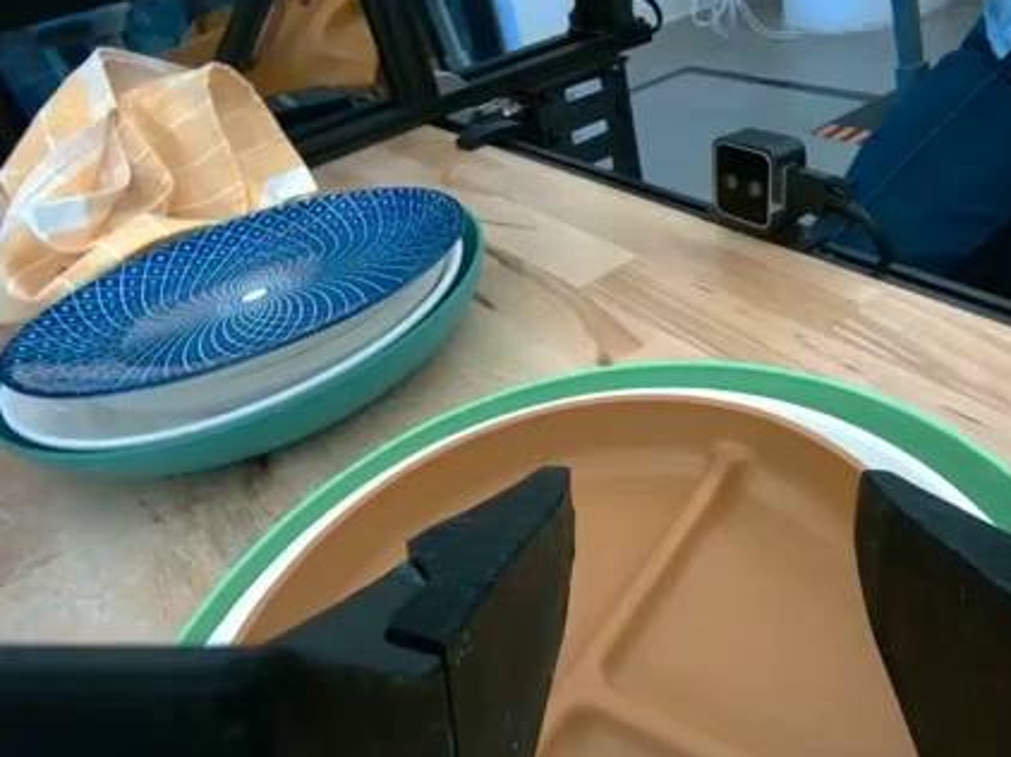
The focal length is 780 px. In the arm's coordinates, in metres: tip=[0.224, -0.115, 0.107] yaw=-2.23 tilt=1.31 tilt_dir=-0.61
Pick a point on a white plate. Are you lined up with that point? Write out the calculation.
White plate: at (99, 422)
Spot straight below the gripper: below the picture
Error right in the picture: about -0.238 m
Error up in the picture: about 0.162 m
Picture right, in the arm's axes = (cos(yaw), sin(yaw)) = (cos(-2.23), sin(-2.23)) = (-0.612, -0.790)
Picture up, in the arm's axes = (-sin(yaw), cos(yaw)) = (0.790, -0.612)
Move = error right * picture right + error up * picture up = -0.238 * (-0.612, -0.790) + 0.162 * (0.790, -0.612) = (0.274, 0.089) m
New position = tip + move = (0.224, -0.115) + (0.274, 0.089) = (0.498, -0.026) m
Distance to move = sqrt(0.274^2 + 0.089^2) = 0.288 m
Lined up (within 0.02 m)? 0.288 >= 0.02, so no
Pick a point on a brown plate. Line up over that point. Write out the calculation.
Brown plate: at (722, 698)
Spot straight below the gripper: below the picture
Error right in the picture: about -0.005 m
Error up in the picture: about 0.037 m
Picture right, in the arm's axes = (cos(yaw), sin(yaw)) = (cos(-2.23), sin(-2.23)) = (-0.612, -0.790)
Picture up, in the arm's axes = (-sin(yaw), cos(yaw)) = (0.790, -0.612)
Move = error right * picture right + error up * picture up = -0.005 * (-0.612, -0.790) + 0.037 * (0.790, -0.612) = (0.032, -0.019) m
New position = tip + move = (0.224, -0.115) + (0.032, -0.019) = (0.256, -0.134) m
Distance to move = sqrt(0.032^2 + (-0.019)^2) = 0.037 m
Lined up before moving (within 0.02 m)? 0.037 >= 0.02, so no
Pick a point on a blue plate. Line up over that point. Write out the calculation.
Blue plate: at (274, 274)
Spot straight below the gripper: below the picture
Error right in the picture: about -0.227 m
Error up in the picture: about 0.310 m
Picture right, in the arm's axes = (cos(yaw), sin(yaw)) = (cos(-2.23), sin(-2.23)) = (-0.612, -0.790)
Picture up, in the arm's axes = (-sin(yaw), cos(yaw)) = (0.790, -0.612)
Move = error right * picture right + error up * picture up = -0.227 * (-0.612, -0.790) + 0.310 * (0.790, -0.612) = (0.384, -0.010) m
New position = tip + move = (0.224, -0.115) + (0.384, -0.010) = (0.608, -0.125) m
Distance to move = sqrt(0.384^2 + (-0.010)^2) = 0.384 m
Lined up before moving (within 0.02 m)? 0.384 >= 0.02, so no
